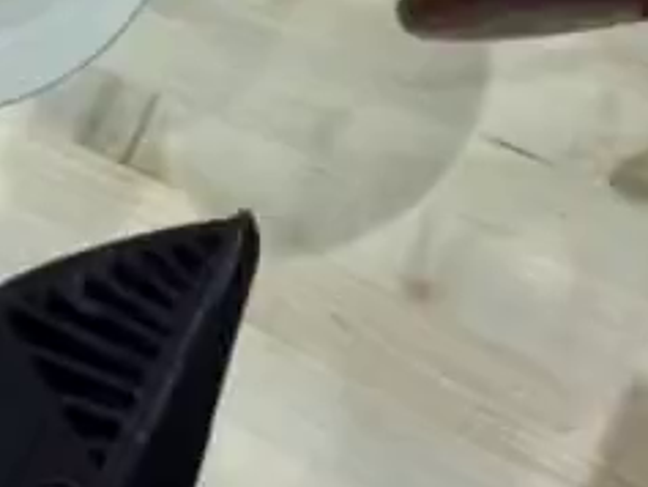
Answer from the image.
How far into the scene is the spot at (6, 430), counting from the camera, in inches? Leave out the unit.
5.4

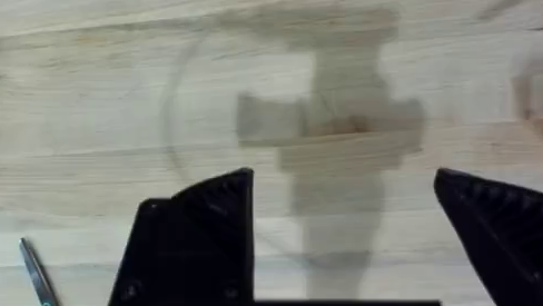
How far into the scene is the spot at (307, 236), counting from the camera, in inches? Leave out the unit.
18.6

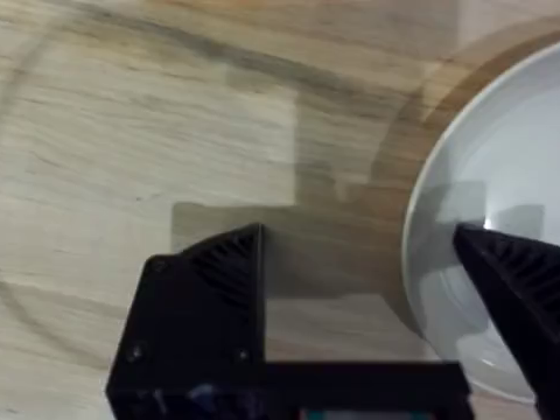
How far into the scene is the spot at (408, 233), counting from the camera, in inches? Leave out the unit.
8.4

